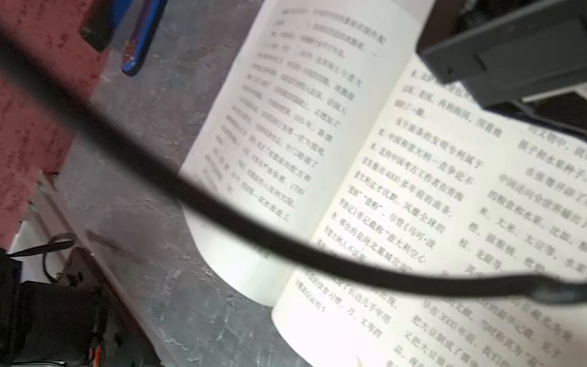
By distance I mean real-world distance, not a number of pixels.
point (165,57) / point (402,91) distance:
31.8 centimeters
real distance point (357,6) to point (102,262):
34.8 centimeters
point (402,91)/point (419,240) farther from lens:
Point (402,91)
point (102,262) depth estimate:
45.9 centimeters
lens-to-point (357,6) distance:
27.3 centimeters
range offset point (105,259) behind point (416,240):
23.8 centimeters
